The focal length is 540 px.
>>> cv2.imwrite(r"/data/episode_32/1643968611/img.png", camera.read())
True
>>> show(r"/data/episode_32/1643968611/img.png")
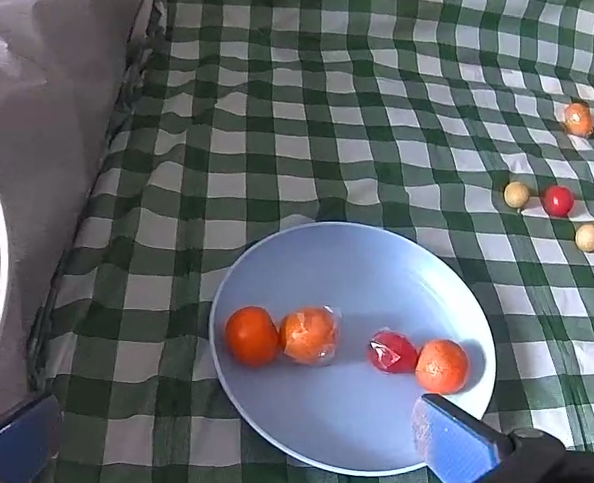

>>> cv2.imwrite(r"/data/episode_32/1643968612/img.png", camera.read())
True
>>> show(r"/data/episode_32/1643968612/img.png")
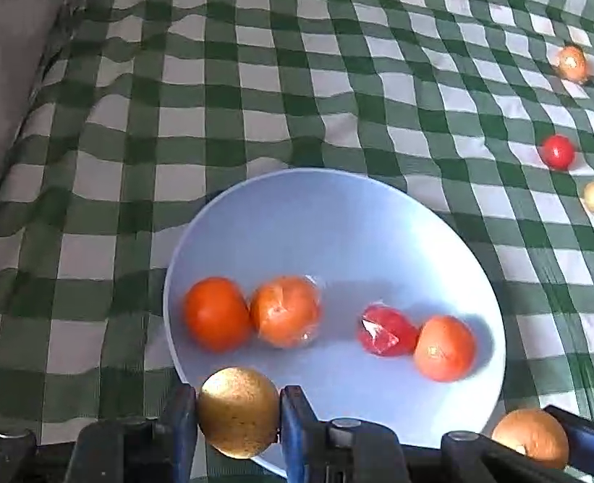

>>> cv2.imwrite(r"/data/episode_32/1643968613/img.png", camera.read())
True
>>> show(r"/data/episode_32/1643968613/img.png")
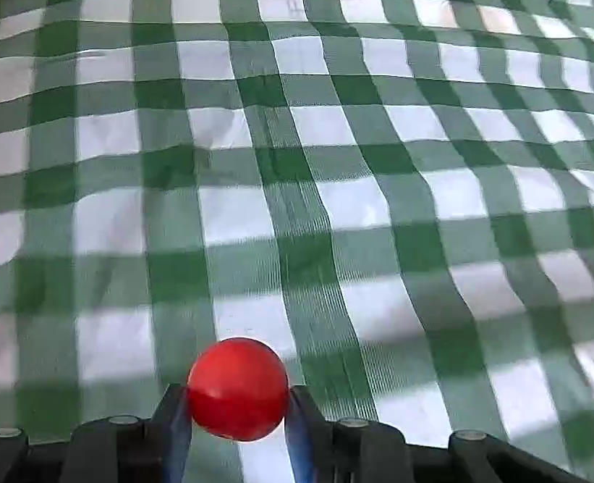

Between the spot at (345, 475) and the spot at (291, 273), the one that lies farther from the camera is the spot at (291, 273).
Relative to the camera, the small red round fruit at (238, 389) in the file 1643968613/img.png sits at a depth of 13 centimeters.
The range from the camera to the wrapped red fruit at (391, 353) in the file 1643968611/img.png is 34 centimeters.
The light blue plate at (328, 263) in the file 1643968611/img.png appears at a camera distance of 40 centimeters.
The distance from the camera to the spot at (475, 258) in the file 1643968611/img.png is 45 centimeters.
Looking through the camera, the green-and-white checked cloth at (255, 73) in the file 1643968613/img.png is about 29 centimeters away.
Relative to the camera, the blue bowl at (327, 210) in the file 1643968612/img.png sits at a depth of 34 centimeters.
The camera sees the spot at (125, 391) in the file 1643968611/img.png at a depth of 32 centimeters.
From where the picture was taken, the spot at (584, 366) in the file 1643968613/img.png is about 23 centimeters away.
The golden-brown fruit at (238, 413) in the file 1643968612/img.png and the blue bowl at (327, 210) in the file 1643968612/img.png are 22 centimeters apart.
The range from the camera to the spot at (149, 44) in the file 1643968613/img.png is 29 centimeters.
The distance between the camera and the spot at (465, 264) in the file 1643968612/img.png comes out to 33 centimeters.
